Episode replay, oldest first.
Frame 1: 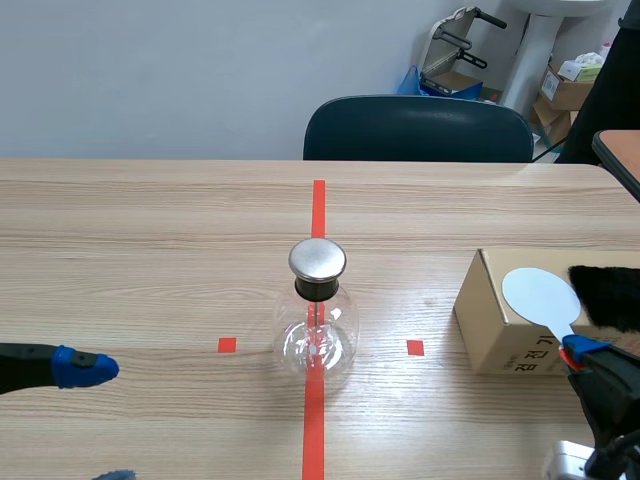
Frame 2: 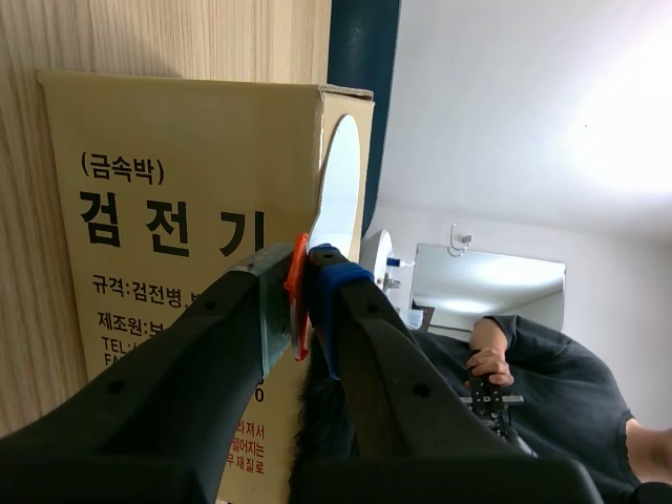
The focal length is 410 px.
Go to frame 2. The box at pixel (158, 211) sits 14.6cm from the camera.
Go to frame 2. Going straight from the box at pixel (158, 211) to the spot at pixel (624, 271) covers 297.1cm.
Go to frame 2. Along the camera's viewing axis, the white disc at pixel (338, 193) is 15.0cm out.
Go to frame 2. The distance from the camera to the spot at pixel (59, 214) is 15.9cm.
